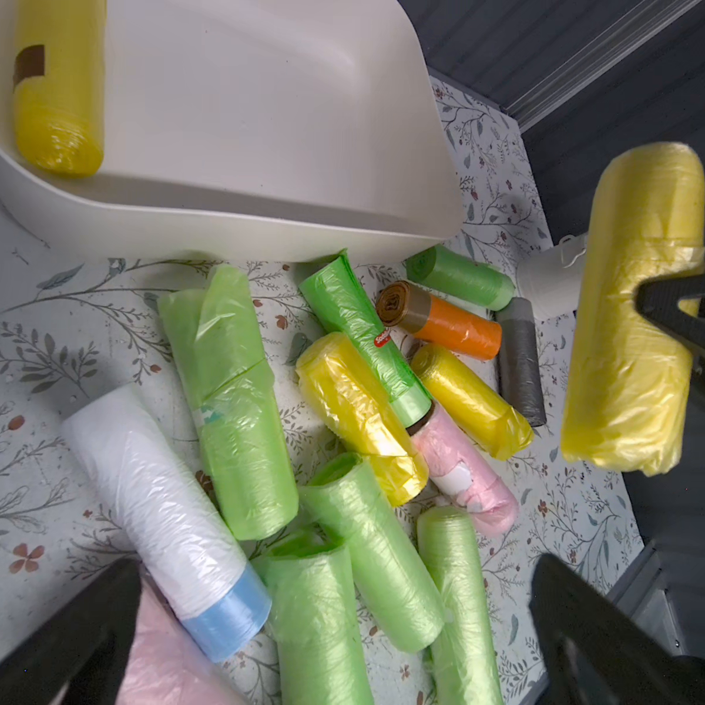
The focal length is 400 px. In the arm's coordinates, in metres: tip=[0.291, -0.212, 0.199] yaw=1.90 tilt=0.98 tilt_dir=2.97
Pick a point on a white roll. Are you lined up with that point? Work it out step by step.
White roll: pixel (166, 515)
Going straight down, the gripper lands at: (173, 539)
Error right in the picture ~ -0.005 m
Error up in the picture ~ 0.011 m
Picture right, in the arm's axes = (cos(yaw), sin(yaw)) = (cos(1.90), sin(1.90)) = (-0.323, 0.946)
Picture up, in the arm's axes = (-sin(yaw), cos(yaw)) = (-0.946, -0.323)
Move = error right * picture right + error up * picture up = -0.005 * (-0.323, 0.946) + 0.011 * (-0.946, -0.323) = (-0.009, -0.008) m
Target = tip + move = (0.291, -0.212) + (-0.009, -0.008) = (0.282, -0.220) m
Length of the move = sqrt((-0.009)**2 + (-0.008)**2) = 0.012 m
Lined up (within 0.02 m)? 0.012 < 0.02, so yes
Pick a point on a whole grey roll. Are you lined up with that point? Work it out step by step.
Whole grey roll: pixel (519, 365)
Going straight down, the gripper lands at: (173, 539)
Error right in the picture ~ 0.369 m
Error up in the picture ~ 0.158 m
Picture right, in the arm's axes = (cos(yaw), sin(yaw)) = (cos(1.90), sin(1.90)) = (-0.323, 0.946)
Picture up, in the arm's axes = (-sin(yaw), cos(yaw)) = (-0.946, -0.323)
Move = error right * picture right + error up * picture up = 0.369 * (-0.323, 0.946) + 0.158 * (-0.946, -0.323) = (-0.269, 0.298) m
Target = tip + move = (0.291, -0.212) + (-0.269, 0.298) = (0.022, 0.086) m
Length of the move = sqrt((-0.269)**2 + 0.298**2) = 0.401 m
Lined up (within 0.02 m)? 0.401 >= 0.02, so no
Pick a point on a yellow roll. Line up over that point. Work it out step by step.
Yellow roll: pixel (628, 373)
Going straight down, the gripper lands at: (173, 539)
Error right in the picture ~ 0.157 m
Error up in the picture ~ 0.070 m
Picture right, in the arm's axes = (cos(yaw), sin(yaw)) = (cos(1.90), sin(1.90)) = (-0.323, 0.946)
Picture up, in the arm's axes = (-sin(yaw), cos(yaw)) = (-0.946, -0.323)
Move = error right * picture right + error up * picture up = 0.157 * (-0.323, 0.946) + 0.070 * (-0.946, -0.323) = (-0.117, 0.126) m
Target = tip + move = (0.291, -0.212) + (-0.117, 0.126) = (0.174, -0.086) m
Length of the move = sqrt((-0.117)**2 + 0.126**2) = 0.172 m
Lined up to begin with (within 0.02 m)? 0.172 >= 0.02, so no
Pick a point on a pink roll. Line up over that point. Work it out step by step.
Pink roll: pixel (464, 476)
Going straight down, the gripper lands at: (173, 539)
Error right in the picture ~ 0.238 m
Error up in the picture ~ 0.038 m
Picture right, in the arm's axes = (cos(yaw), sin(yaw)) = (cos(1.90), sin(1.90)) = (-0.323, 0.946)
Picture up, in the arm's axes = (-sin(yaw), cos(yaw)) = (-0.946, -0.323)
Move = error right * picture right + error up * picture up = 0.238 * (-0.323, 0.946) + 0.038 * (-0.946, -0.323) = (-0.113, 0.213) m
Target = tip + move = (0.291, -0.212) + (-0.113, 0.213) = (0.178, 0.001) m
Length of the move = sqrt((-0.113)**2 + 0.213**2) = 0.241 m
Lined up to begin with (within 0.02 m)? 0.241 >= 0.02, so no
